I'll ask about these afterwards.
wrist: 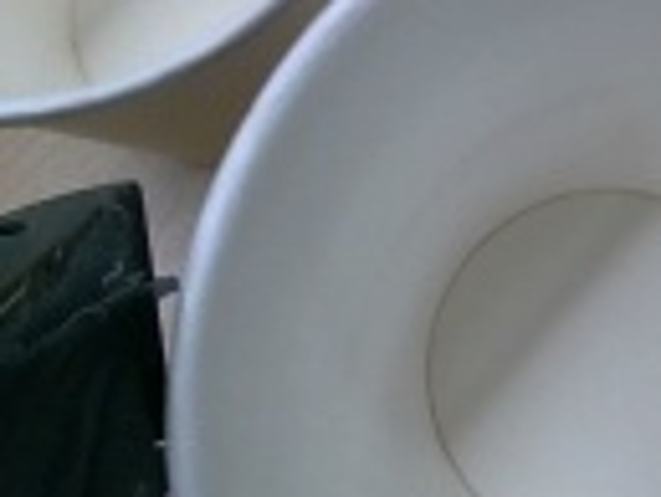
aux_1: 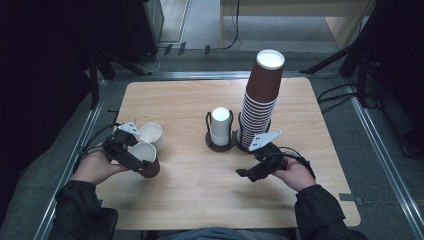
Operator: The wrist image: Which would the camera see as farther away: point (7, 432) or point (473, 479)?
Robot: Point (473, 479) is farther.
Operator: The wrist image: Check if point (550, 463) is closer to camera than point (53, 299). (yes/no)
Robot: No.
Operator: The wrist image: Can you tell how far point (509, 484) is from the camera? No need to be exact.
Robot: The depth is 7 in.
